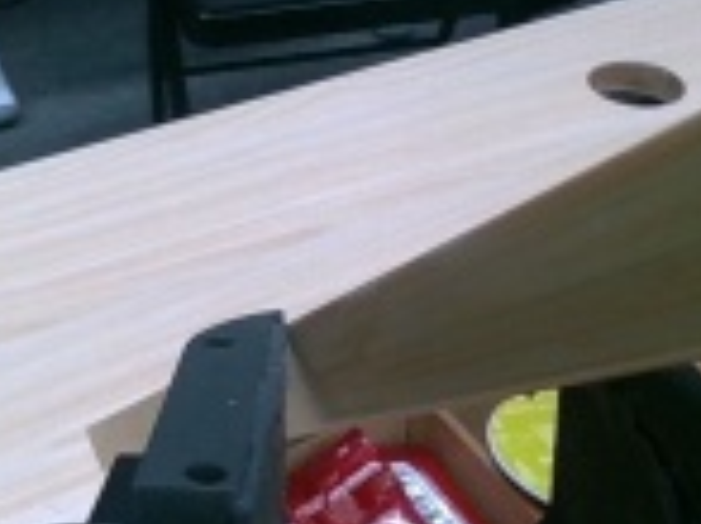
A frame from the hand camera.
Operator: Depth estimate for point (622, 50), please. I need it in inches. No need to be exact.
Robot: 23
Operator: Give me the range from the camera to point (445, 464). I need it in inches. No need to be exact.
Robot: 10
Operator: Give me the range from the camera to point (216, 92). I need it in inches. No need to be exact.
Robot: 69
